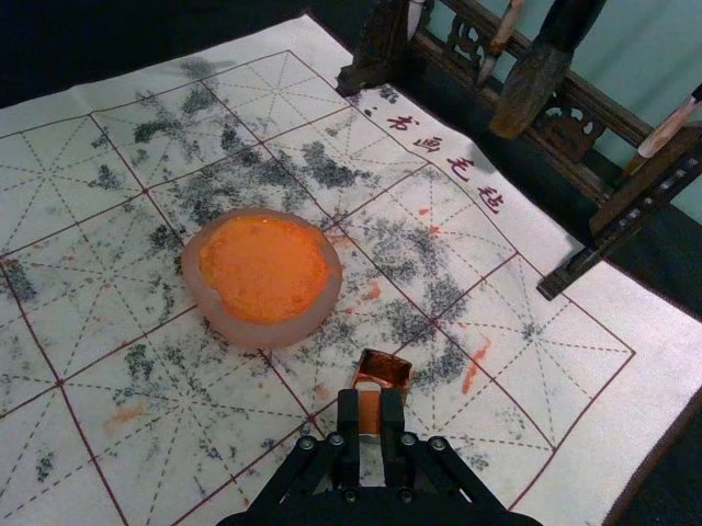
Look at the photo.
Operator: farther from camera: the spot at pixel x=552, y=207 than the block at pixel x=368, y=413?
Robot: yes
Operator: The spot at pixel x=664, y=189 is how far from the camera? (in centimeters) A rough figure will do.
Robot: That's 24 cm.
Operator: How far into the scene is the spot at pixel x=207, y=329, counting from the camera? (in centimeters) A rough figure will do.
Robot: Its depth is about 26 cm.
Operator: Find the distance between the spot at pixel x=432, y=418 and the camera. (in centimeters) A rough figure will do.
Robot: The spot at pixel x=432, y=418 sits about 25 cm away.
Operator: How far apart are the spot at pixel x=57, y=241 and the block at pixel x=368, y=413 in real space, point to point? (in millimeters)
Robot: The distance is about 246 mm.
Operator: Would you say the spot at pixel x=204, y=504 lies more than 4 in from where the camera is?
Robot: yes
